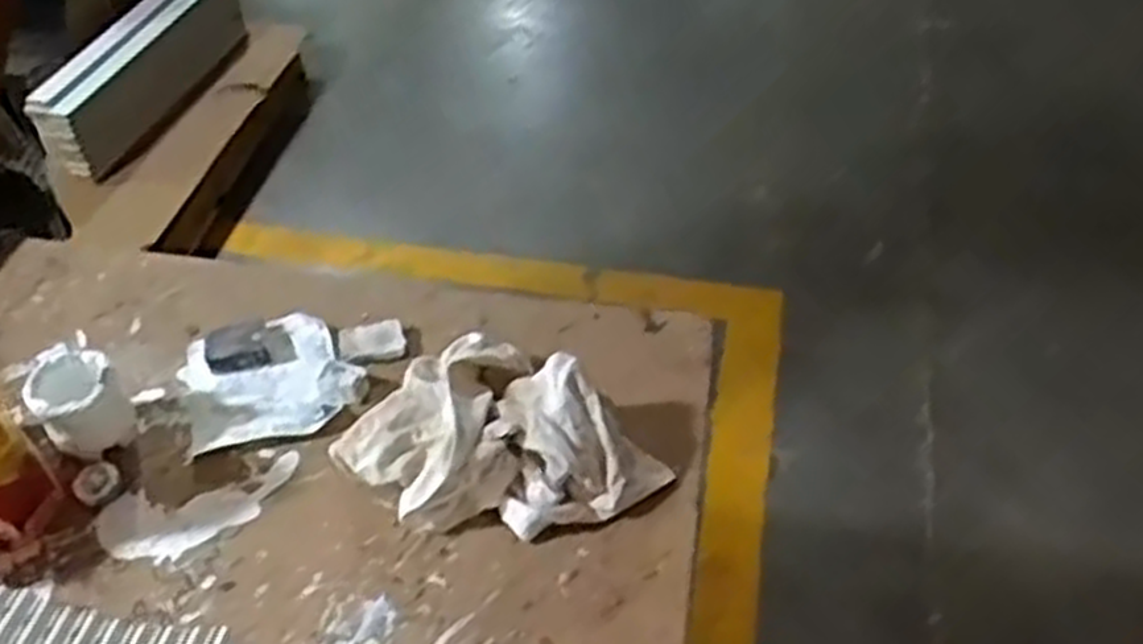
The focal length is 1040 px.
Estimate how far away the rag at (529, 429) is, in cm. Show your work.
Edges: (452, 341), (604, 522)
True size ≈ 17.4 cm
Apparent size = √((604 - 452)² + (522 - 341)²) = 236 px
Depth = focal length × true size / apparent size = 1040 × 17.4 / 236 = 76.7 cm
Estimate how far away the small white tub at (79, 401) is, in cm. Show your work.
Edges: (44, 351), (100, 457)
True size ≈ 9.2 cm
Apparent size = √((100 - 44)² + (457 - 351)²) = 120 px
Depth = focal length × true size / apparent size = 1040 × 9.2 / 120 = 79.7 cm
